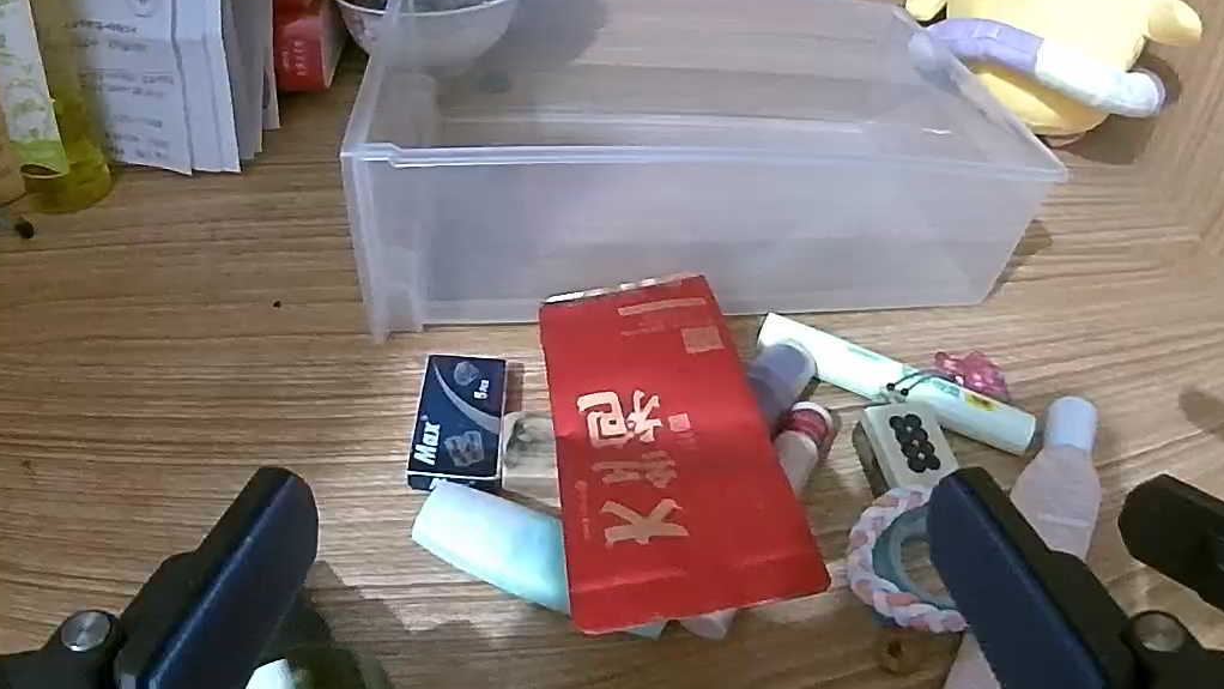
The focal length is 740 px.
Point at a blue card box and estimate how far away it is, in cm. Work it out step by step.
Position in the image: (460, 427)
Edge pixels: (414, 421), (501, 427)
Apparent span = sqrt((501 - 414)**2 + (427 - 421)**2) = 87 px
True span ~ 2.7 cm
Distance = focal length * true span / apparent span = 740 * 2.7 / 87 = 23.0 cm
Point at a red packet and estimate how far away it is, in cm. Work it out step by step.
Position in the image: (671, 449)
Edge pixels: (558, 469), (770, 431)
Apparent span = sqrt((770 - 558)**2 + (469 - 431)**2) = 215 px
True span ~ 5.5 cm
Distance = focal length * true span / apparent span = 740 * 5.5 / 215 = 18.9 cm
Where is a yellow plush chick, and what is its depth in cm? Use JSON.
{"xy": [1066, 18], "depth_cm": 34.8}
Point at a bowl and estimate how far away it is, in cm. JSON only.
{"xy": [431, 18], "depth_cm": 33.0}
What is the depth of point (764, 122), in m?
0.39
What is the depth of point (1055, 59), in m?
0.34
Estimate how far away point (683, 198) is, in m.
0.23
